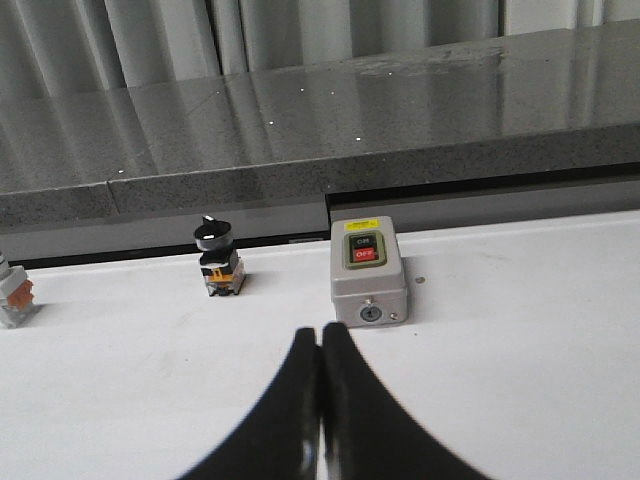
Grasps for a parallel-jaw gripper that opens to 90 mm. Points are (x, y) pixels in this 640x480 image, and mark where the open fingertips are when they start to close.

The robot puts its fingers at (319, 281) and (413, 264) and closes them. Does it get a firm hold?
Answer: Yes

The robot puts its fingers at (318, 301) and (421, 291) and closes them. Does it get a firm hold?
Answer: Yes

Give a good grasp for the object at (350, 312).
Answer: [[322, 278], [412, 269]]

